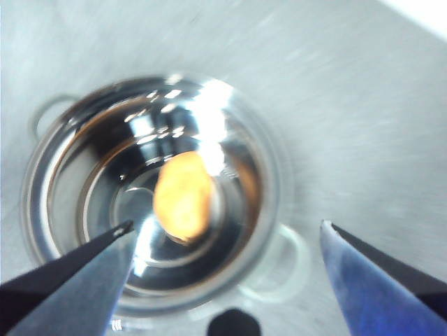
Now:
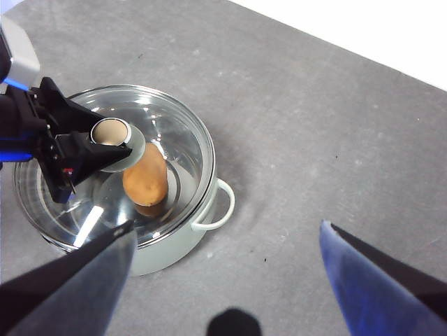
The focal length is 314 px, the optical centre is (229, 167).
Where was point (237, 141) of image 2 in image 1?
[302, 152]
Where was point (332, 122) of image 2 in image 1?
[429, 144]
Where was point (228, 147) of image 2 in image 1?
[289, 158]
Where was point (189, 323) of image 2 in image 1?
out of view
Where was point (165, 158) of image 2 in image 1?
[212, 175]
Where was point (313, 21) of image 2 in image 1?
[424, 2]
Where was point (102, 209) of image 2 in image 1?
hidden
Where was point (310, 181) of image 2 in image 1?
[391, 223]
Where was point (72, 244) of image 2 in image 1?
hidden
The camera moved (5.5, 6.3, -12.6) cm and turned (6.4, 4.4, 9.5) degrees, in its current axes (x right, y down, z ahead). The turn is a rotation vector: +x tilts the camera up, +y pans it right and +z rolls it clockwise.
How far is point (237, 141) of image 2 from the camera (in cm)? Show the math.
In image 1: (302, 152)
Lens distortion: small
Corrected for the turn = (302, 152) rotated by (-6.4, -4.4, -9.5) degrees = (276, 177)
Disparity in x = 276 − 237 = 39 px
Pixels from centre = 276 − 229 = 47 px
Depth = (focal length × move right − pixels from centre × move ahead) ÷ disparity = (314 × 5.5 − 47 × (-12.6)) ÷ 39 = (1727 − (-592.2)) ÷ 39 = 2319.2 ÷ 39 = 59.5 cm
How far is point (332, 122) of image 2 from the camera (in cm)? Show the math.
In image 1: (429, 144)
Lens distortion: small
Corrected for the turn = (429, 144) rotated by (-6.4, -4.4, -9.5) degrees = (392, 150)
Disparity in x = 392 − 332 = 60 px
Pixels from centre = 392 − 229 = 163 px
Depth = (focal length × move right − pixels from centre × move ahead) ÷ disparity = (314 × 5.5 − 163 × (-12.6)) ÷ 60 = (1727 − (-2053.8)) ÷ 60 = 3780.8 ÷ 60 = 63.0 cm
